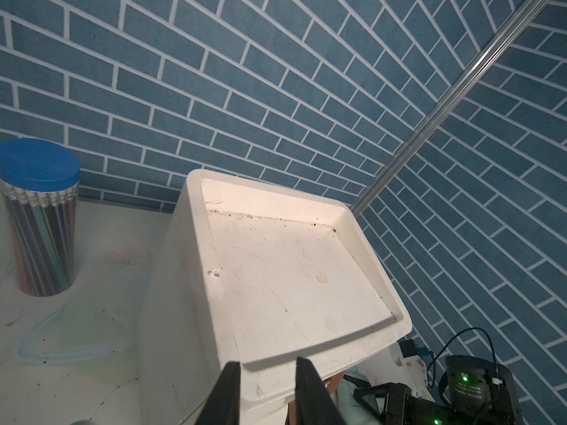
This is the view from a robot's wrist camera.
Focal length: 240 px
**Left/right offset of the blue-lidded pencil tube near (35, 165) with respect to the end effector?**
239 mm to the left

**which way in the cam pic up or down so the jaws face the blue-lidded pencil tube near (35, 165)**
up

**Robot, how far forward along the tool axis is the blue-lidded pencil tube near (35, 165) from your fingertips?**
about 184 mm

